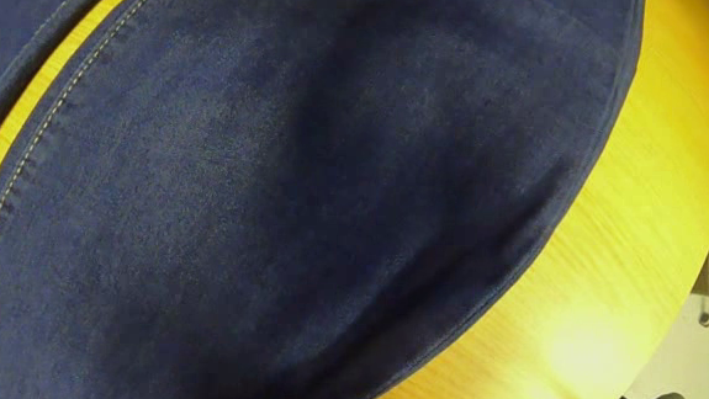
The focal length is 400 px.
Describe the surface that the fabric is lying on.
It is a smooth, yellowish wooden tabletop with a curved edge.
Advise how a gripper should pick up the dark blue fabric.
Pinch a fold or an edge of the fabric firmly and lift it slowly so it doesn't slip or drag.
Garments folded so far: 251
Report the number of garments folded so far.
251 garments
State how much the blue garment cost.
I can't tell its price from the photo.
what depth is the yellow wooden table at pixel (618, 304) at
approx. 5.4 in
